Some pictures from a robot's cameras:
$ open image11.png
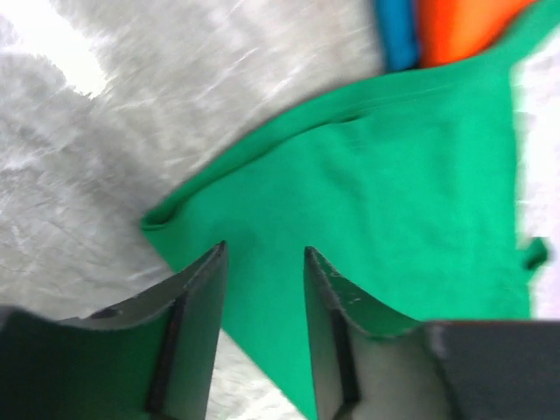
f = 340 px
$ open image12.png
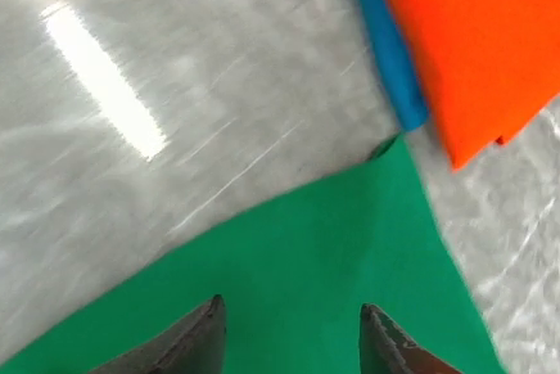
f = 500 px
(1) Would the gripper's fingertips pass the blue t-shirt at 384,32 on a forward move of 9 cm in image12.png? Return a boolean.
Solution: False
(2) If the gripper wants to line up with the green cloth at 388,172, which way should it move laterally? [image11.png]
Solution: Right
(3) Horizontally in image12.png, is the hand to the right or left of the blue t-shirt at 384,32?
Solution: Left
